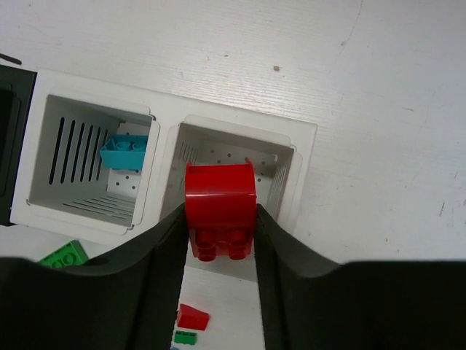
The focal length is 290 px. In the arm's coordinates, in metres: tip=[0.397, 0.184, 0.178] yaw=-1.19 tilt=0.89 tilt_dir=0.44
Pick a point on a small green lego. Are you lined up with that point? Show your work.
Small green lego: pixel (71, 254)
Spot straight below the gripper: (221, 211)
Gap right in the image ≈ -0.186 m
Gap up in the image ≈ -0.069 m
Image right, in the arm's axes = (cos(yaw), sin(yaw)) = (cos(-1.19), sin(-1.19)) = (0.372, -0.928)
Image up, in the arm's axes = (-sin(yaw), cos(yaw)) = (0.928, 0.372)
Move = gap right · image right + gap up · image up = -0.186 · (0.372, -0.928) + (-0.069) · (0.928, 0.372) = (-0.133, 0.147) m
Target = tip + move = (0.397, 0.184) + (-0.133, 0.147) = (0.264, 0.331) m
Length of the move = √((-0.133)² + 0.147²) = 0.198 m
Lined up (within 0.02 m)? 0.198 ≥ 0.02, so no
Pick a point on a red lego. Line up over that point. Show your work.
Red lego: pixel (191, 319)
Spot straight below the gripper: (221, 211)
Gap right in the image ≈ -0.050 m
Gap up in the image ≈ -0.136 m
Image right, in the arm's axes = (cos(yaw), sin(yaw)) = (cos(-1.19), sin(-1.19)) = (0.372, -0.928)
Image up, in the arm's axes = (-sin(yaw), cos(yaw)) = (0.928, 0.372)
Move = gap right · image right + gap up · image up = -0.050 · (0.372, -0.928) + (-0.136) · (0.928, 0.372) = (-0.145, -0.004) m
Target = tip + move = (0.397, 0.184) + (-0.145, -0.004) = (0.252, 0.180) m
Length of the move = √((-0.145)² + (-0.004)²) = 0.145 m
Already lined up (within 0.02 m)? 0.145 ≥ 0.02, so no
